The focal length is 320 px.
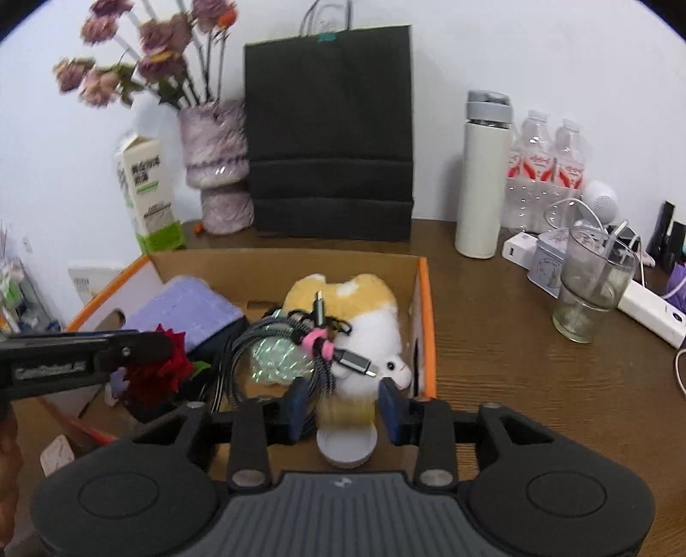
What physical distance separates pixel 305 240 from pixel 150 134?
1.545 ft

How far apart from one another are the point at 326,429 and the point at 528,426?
157 millimetres

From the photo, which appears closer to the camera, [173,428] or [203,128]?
[173,428]

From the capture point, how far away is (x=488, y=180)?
357 millimetres

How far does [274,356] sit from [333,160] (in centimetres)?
31.4

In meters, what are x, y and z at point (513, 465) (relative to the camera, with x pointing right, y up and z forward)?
(0.036, -0.033, 0.056)

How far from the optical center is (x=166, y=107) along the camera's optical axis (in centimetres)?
49.8

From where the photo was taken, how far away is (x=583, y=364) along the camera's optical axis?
256 mm

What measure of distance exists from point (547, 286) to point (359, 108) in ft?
1.121

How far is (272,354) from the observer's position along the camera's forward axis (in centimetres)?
23.5

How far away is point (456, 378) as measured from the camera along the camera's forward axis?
262 mm

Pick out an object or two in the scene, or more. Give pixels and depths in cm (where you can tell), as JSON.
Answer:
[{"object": "open cardboard box", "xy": [425, 299], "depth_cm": 23.3}, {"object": "coiled braided cable", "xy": [300, 343]}, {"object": "red rose", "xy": [163, 373], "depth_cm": 19.0}, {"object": "white flask", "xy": [482, 179], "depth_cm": 35.9}, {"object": "glass", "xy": [592, 282]}, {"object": "power strip", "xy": [652, 308]}]

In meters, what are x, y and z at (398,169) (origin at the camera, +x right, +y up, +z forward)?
(0.075, 0.194, 0.408)

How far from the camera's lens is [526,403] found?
0.763 feet

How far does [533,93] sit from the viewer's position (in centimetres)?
36.6

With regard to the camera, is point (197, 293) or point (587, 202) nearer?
point (197, 293)

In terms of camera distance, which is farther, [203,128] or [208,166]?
[208,166]

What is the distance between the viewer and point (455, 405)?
0.788 ft
